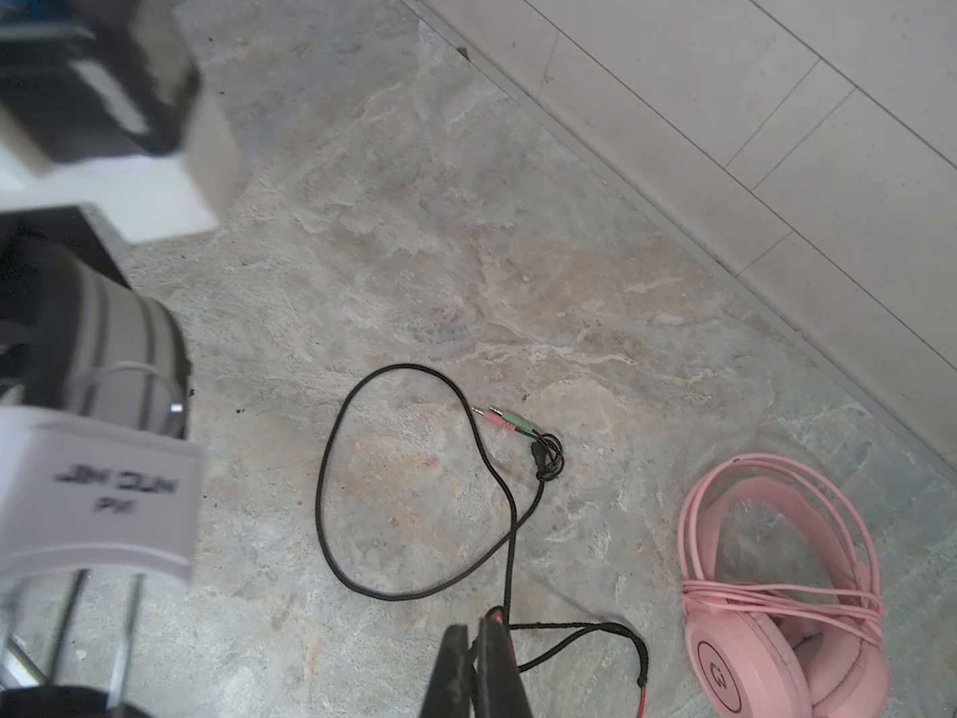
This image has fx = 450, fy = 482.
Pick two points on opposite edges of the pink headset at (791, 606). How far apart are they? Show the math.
Real size ≈ 16.5 cm
Edge pixels: (686, 617), (880, 598)
Size in the image = √((880 − 686)² + (617 − 598)²) = 195 px
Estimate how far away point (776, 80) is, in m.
0.41
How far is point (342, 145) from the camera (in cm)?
51.8
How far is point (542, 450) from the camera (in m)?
0.45
